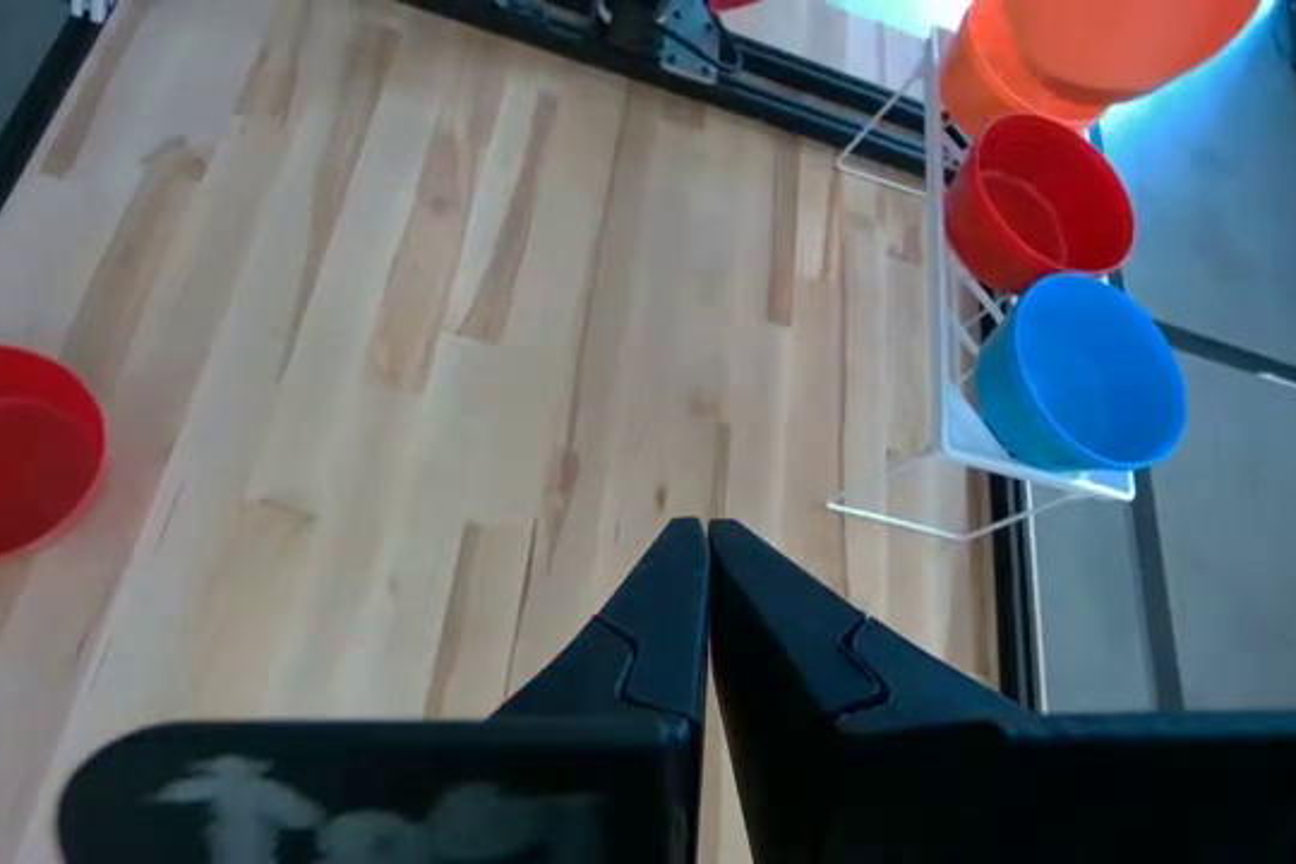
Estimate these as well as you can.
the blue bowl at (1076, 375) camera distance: 48.9 centimeters.
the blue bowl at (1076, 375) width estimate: 12.2 centimeters.
